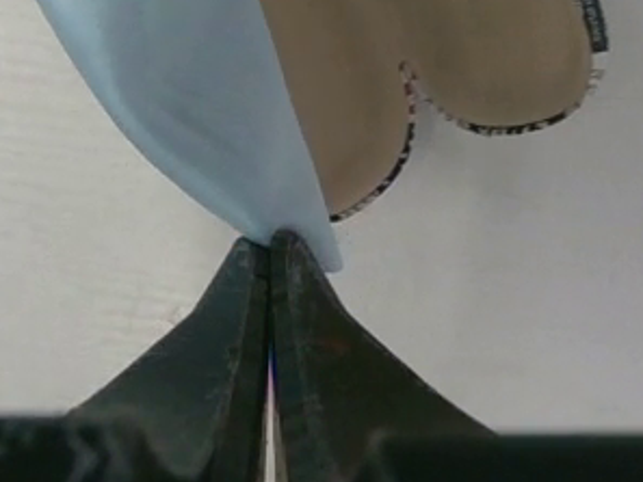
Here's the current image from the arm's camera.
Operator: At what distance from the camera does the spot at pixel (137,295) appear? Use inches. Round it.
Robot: 11 in
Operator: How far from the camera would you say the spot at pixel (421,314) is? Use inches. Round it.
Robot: 11 in
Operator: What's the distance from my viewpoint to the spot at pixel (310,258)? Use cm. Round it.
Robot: 13 cm
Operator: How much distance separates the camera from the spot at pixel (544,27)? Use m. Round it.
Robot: 0.21 m
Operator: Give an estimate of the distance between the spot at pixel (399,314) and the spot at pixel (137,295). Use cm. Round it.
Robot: 8 cm
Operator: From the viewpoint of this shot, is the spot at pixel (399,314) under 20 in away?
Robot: yes
